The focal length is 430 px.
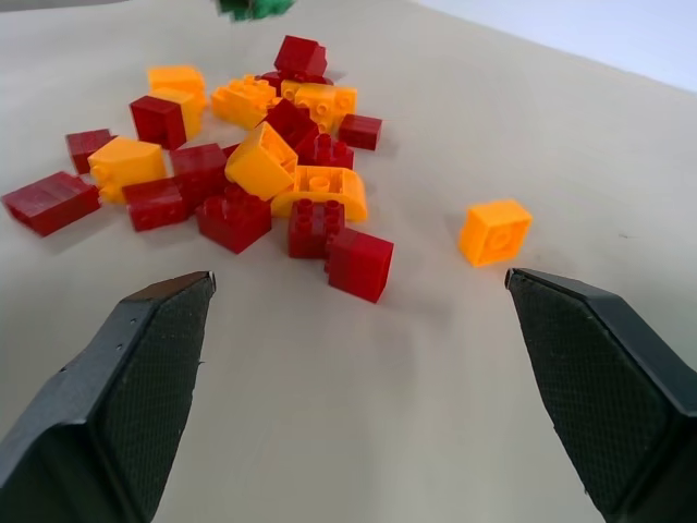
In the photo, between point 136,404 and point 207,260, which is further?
point 207,260

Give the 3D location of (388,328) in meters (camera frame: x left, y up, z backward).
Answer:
(-0.023, -0.035, -0.216)

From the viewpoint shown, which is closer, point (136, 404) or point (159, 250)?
point (136, 404)

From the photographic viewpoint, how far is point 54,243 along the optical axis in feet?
0.83

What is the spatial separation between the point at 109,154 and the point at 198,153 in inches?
2.05

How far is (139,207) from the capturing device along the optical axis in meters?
0.25

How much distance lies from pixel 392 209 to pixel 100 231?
0.608 feet

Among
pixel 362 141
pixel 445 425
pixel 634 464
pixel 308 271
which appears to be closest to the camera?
pixel 634 464

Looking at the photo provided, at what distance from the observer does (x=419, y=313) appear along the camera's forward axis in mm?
224

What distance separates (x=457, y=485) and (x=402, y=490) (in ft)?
0.07

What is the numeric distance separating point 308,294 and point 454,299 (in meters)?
0.08

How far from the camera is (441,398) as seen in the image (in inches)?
7.34

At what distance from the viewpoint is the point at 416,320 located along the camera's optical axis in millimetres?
220

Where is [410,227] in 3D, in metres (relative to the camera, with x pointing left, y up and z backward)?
(-0.044, 0.021, -0.276)

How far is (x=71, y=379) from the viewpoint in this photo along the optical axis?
0.197ft

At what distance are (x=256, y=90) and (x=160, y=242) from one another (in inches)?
6.31

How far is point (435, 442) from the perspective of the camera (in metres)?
0.17

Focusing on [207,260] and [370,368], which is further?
[207,260]

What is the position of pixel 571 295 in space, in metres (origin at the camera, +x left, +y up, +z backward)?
(-0.042, -0.007, -0.079)

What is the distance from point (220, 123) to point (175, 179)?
0.12m

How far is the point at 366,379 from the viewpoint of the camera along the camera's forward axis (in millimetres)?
193

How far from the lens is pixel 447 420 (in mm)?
179

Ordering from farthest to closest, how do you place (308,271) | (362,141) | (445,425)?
(362,141) → (308,271) → (445,425)
